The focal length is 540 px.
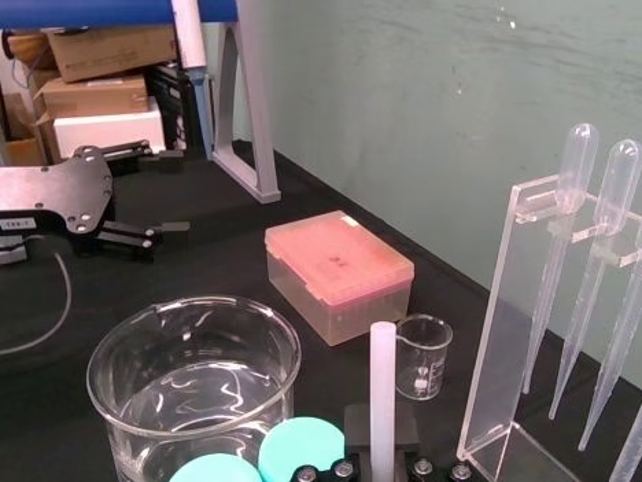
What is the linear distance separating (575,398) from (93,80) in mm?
1725

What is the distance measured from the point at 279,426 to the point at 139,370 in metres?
0.10

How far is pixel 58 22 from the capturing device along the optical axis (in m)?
0.52

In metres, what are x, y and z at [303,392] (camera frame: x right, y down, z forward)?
(-0.012, 0.109, 0.392)

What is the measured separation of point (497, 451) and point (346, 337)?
0.14 metres

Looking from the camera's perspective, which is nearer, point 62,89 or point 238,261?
point 238,261

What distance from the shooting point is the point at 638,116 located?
0.60 meters

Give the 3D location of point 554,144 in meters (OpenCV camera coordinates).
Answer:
(0.314, -0.129, 0.707)

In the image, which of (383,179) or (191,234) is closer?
(191,234)

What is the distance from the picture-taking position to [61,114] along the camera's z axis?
1.64 meters

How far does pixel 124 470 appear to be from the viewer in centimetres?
24.4

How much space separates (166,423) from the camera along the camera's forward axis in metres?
0.28

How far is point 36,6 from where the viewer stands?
50.3cm

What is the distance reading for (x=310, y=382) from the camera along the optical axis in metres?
0.40

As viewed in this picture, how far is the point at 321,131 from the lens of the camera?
1.23 metres

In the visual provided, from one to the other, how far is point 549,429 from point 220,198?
45.3 cm

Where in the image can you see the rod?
(380,397)

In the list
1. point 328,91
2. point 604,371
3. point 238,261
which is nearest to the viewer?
point 604,371
